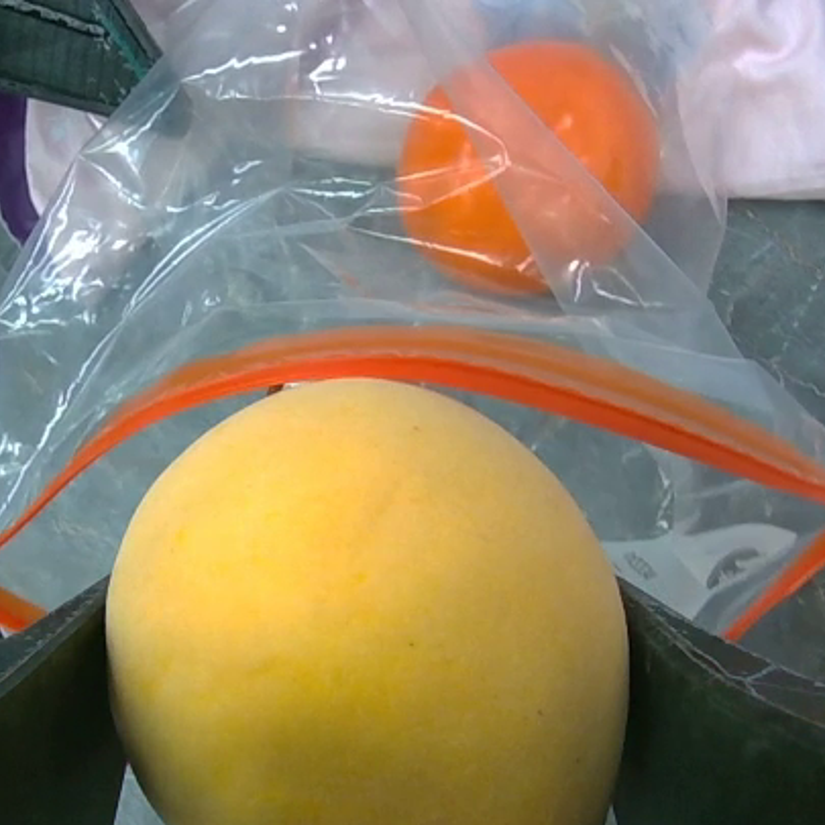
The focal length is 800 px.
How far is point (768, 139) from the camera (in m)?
0.266
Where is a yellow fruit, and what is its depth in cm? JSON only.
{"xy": [367, 646], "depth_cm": 9.3}
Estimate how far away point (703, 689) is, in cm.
9.4
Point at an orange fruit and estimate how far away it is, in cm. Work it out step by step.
Pixel: (581, 96)
Endpoints: (403, 223), (650, 111)
Size in the image = sqrt((650 - 403)^2 + (223 - 111)^2) = 271 px
Real size: about 8.9 cm
Depth = focal length * real size / size in the image = 800 * 8.9 / 271 = 26.3 cm
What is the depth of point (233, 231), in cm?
27.6
